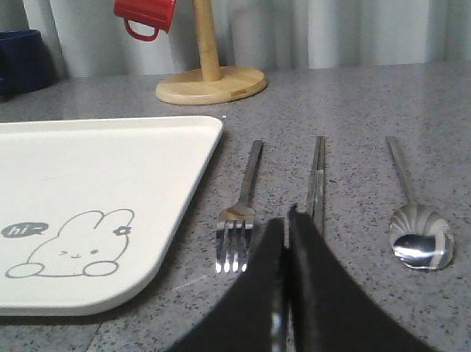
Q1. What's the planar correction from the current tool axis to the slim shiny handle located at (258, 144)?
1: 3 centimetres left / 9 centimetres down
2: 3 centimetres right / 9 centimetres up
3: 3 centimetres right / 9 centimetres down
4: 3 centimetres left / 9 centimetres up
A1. 1

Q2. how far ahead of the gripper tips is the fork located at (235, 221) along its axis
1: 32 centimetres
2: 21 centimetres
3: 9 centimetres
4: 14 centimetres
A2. 4

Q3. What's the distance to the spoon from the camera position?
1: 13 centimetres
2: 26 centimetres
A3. 2

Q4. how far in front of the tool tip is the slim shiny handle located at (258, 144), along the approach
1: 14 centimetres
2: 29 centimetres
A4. 2

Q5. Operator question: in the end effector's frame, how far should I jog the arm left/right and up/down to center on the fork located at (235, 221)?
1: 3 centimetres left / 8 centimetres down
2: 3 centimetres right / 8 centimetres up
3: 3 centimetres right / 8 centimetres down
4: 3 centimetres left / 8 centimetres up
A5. 1

